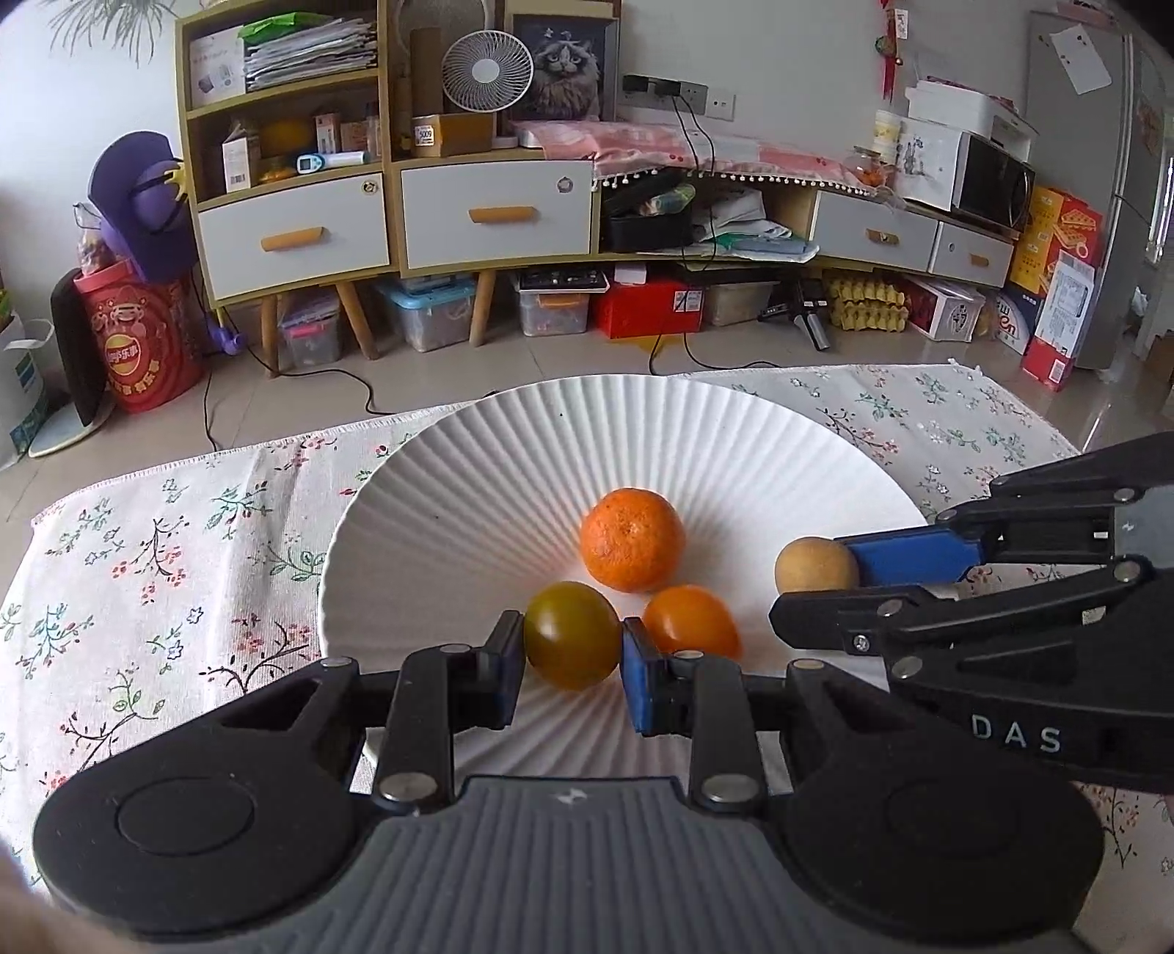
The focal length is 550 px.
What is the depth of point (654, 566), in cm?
18.3
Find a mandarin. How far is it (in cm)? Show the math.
Position in the image: (633, 534)
Edges: (582, 523), (680, 556)
Size in pixels = sqrt((680 - 582)^2 + (556 - 523)^2) = 103 px
Real size: about 3.6 cm
Distance from the camera = focal length * real size / size in pixels = 550 * 3.6 / 103 = 19.2 cm
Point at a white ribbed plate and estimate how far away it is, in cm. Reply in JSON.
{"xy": [467, 521], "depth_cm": 20.0}
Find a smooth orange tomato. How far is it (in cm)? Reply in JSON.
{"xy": [682, 617], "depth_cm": 15.5}
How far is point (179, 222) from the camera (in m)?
0.762
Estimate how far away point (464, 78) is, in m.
0.816
